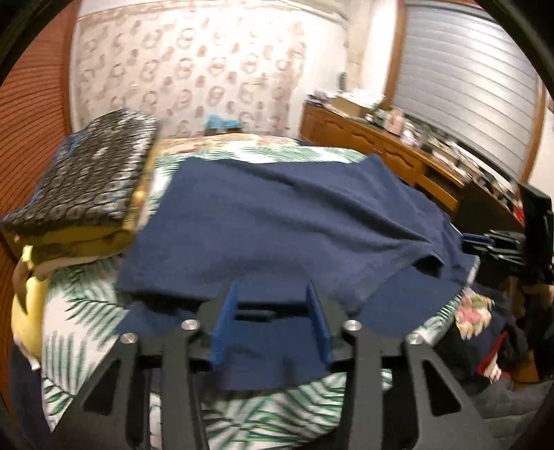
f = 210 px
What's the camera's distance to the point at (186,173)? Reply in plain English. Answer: The picture puts the point at (186,173) at a depth of 29.4 centimetres.
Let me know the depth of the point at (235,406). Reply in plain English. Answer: The point at (235,406) lies at roughly 10.6 centimetres from the camera.
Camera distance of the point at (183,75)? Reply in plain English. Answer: The estimated depth of the point at (183,75) from the camera is 133.9 centimetres.
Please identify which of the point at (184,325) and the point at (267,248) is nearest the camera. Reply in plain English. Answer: In this photo, of the point at (184,325) and the point at (267,248), the one closer to the camera is the point at (184,325).
